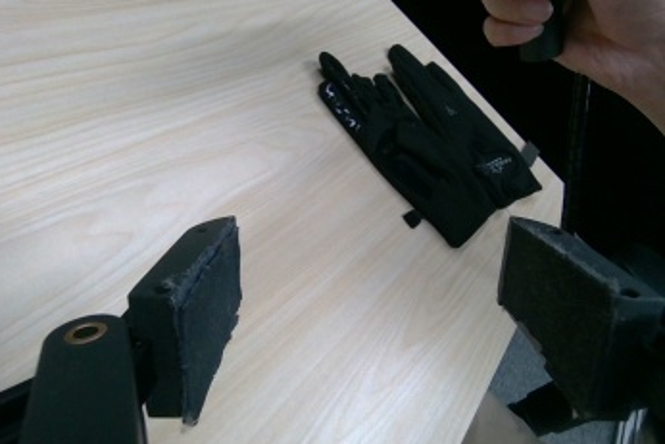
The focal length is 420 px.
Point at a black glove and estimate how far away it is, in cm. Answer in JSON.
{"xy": [443, 104], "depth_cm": 44.6}
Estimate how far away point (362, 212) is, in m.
0.34
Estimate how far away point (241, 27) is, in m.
0.38
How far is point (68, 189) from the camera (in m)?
0.24
